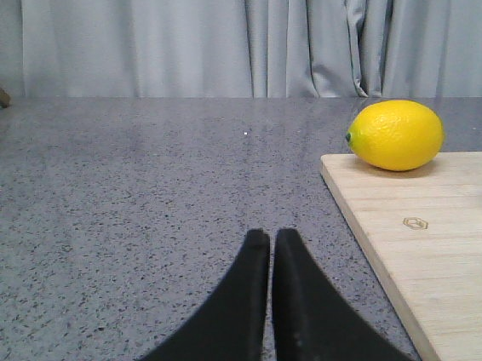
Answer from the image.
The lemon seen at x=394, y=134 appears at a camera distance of 35.4 cm.
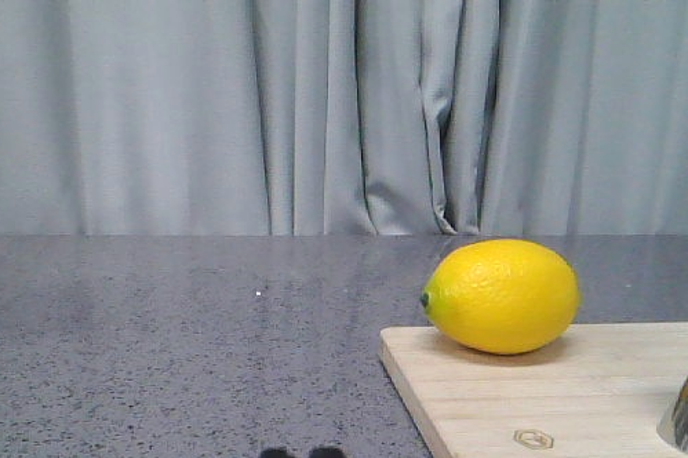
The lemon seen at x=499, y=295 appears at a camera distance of 35.4 cm.
